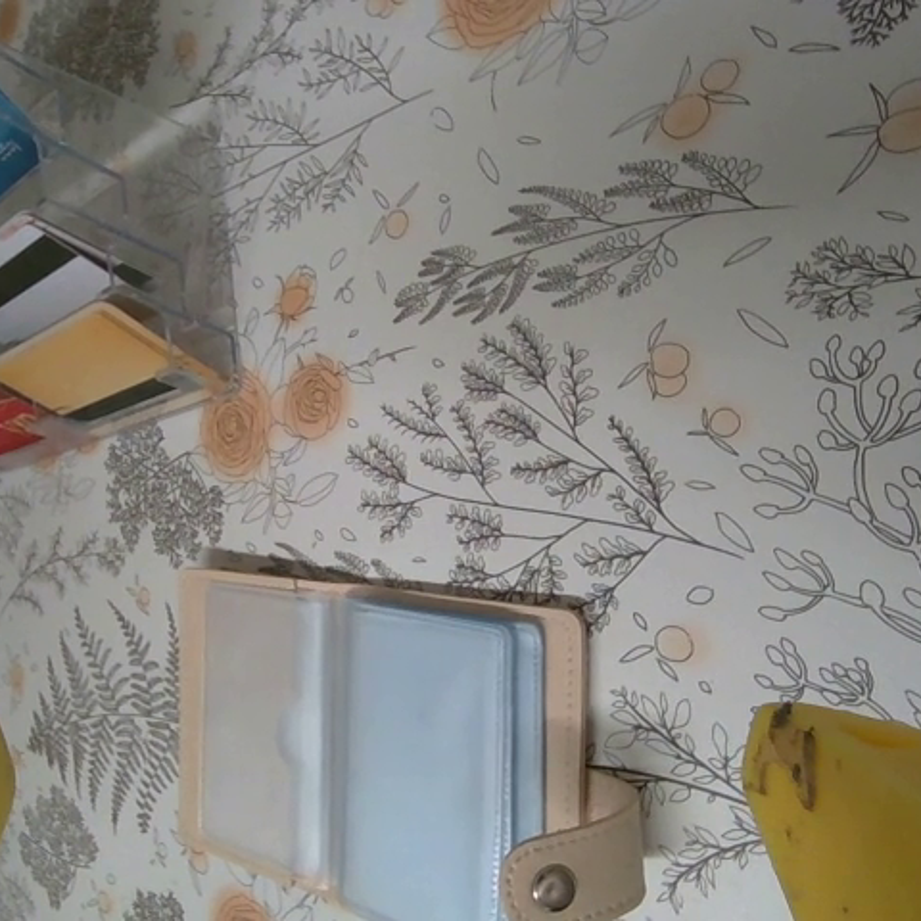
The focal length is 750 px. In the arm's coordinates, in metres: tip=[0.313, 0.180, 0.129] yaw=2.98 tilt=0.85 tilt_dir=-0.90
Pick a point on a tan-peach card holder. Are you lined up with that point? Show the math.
Tan-peach card holder: pixel (578, 872)
Going straight down, the gripper lands at: (680, 635)
Gap right in the picture ~ -0.016 m
Gap up in the picture ~ -0.049 m
Picture right, in the arm's axes = (cos(yaw), sin(yaw)) = (cos(2.98), sin(2.98)) = (-0.987, 0.161)
Picture up, in the arm's axes = (-sin(yaw), cos(yaw)) = (-0.161, -0.987)
Move = gap right * picture right + gap up * picture up = -0.016 * (-0.987, 0.161) + (-0.049) * (-0.161, -0.987) = (0.024, 0.046) m
Goal = tip + move = (0.313, 0.180) + (0.024, 0.046) = (0.337, 0.226) m
Distance to move = sqrt(0.024**2 + 0.046**2) = 0.052 m
Lined up (within 0.02 m)? 0.052 >= 0.02, so no
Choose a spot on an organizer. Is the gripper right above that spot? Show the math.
Organizer: pixel (96, 200)
Going straight down, the gripper lands at: (680, 635)
Gap right in the picture ~ -0.163 m
Gap up in the picture ~ 0.139 m
Picture right, in the arm's axes = (cos(yaw), sin(yaw)) = (cos(2.98), sin(2.98)) = (-0.987, 0.161)
Picture up, in the arm's axes = (-sin(yaw), cos(yaw)) = (-0.161, -0.987)
Move = gap right * picture right + gap up * picture up = -0.163 * (-0.987, 0.161) + 0.139 * (-0.161, -0.987) = (0.139, -0.163) m
Goal = tip + move = (0.313, 0.180) + (0.139, -0.163) = (0.452, 0.017) m
Distance to move = sqrt(0.139**2 + (-0.163)**2) = 0.214 m
Lined up (within 0.02 m)? 0.214 >= 0.02, so no
